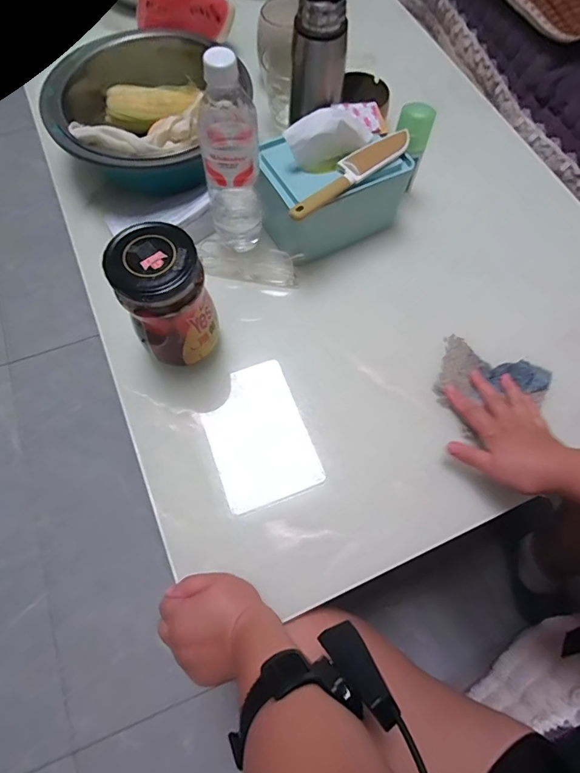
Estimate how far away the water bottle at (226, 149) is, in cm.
48.6
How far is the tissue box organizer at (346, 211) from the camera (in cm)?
55.1
